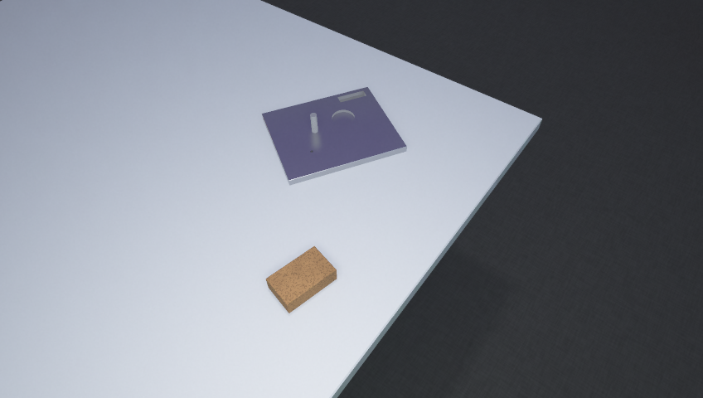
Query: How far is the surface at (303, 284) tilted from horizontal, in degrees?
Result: 0°
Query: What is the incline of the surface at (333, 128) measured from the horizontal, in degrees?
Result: 1°
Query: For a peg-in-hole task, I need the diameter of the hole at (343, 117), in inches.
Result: 1.6 inches
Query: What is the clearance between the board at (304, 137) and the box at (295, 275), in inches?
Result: 5.6 inches
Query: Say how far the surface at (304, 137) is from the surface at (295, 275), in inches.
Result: 11.1 inches
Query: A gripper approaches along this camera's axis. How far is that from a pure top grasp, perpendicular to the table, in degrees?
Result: 39°
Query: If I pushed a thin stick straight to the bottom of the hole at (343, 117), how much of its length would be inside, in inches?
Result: 0.2 inches
